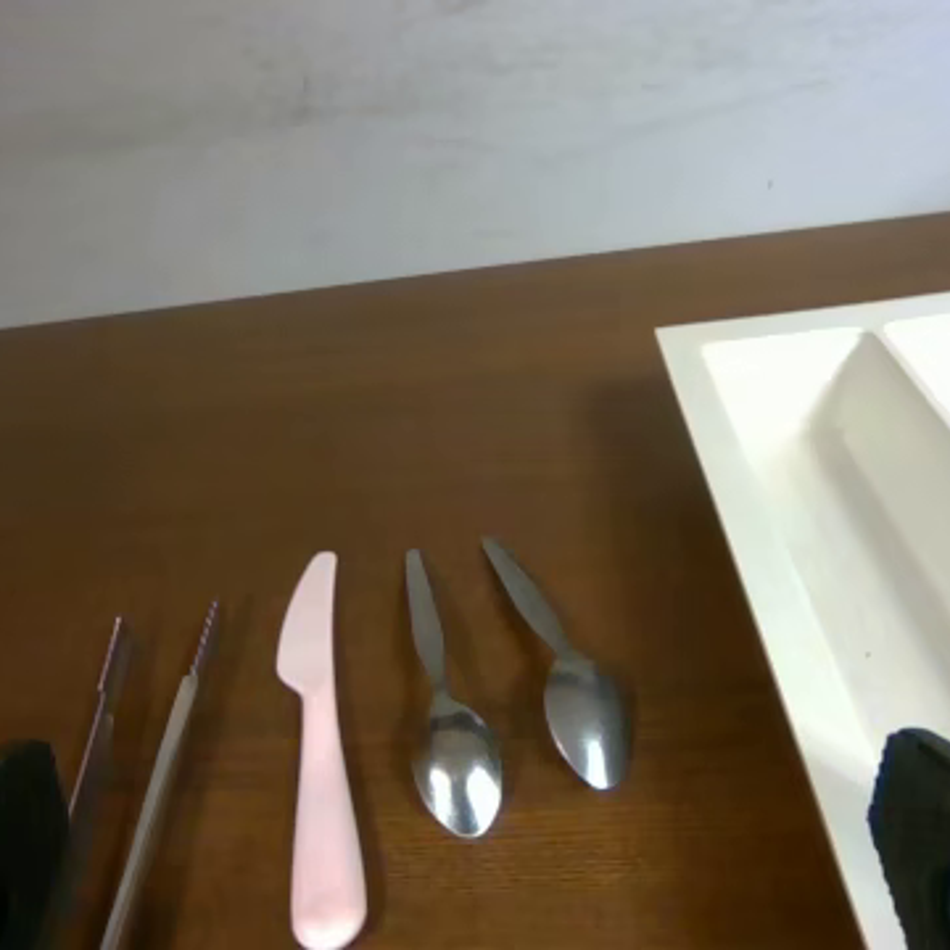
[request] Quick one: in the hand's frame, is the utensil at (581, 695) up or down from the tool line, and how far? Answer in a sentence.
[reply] It's 11.7 cm down.
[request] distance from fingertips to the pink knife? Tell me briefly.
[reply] Estimated at 18.2 cm.
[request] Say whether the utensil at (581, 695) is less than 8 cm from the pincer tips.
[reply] No
